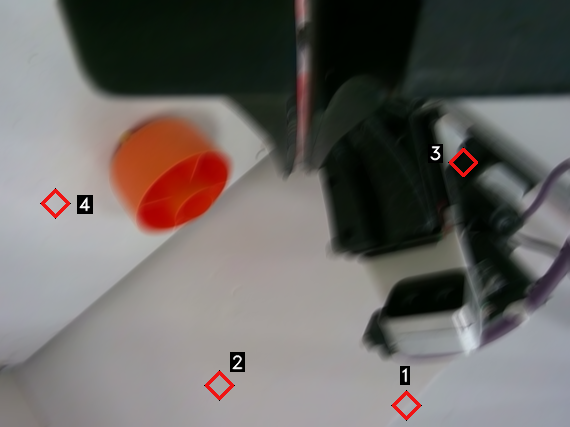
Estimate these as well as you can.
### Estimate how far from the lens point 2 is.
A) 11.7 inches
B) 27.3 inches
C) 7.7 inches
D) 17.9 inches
B)

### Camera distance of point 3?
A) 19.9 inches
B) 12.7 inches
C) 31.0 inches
A)

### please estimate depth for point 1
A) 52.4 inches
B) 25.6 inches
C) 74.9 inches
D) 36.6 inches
B)

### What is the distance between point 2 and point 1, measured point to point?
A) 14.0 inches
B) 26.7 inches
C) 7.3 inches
A)

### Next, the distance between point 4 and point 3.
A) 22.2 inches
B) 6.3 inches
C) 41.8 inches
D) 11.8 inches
A)

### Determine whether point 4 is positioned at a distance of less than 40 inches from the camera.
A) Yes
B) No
A)

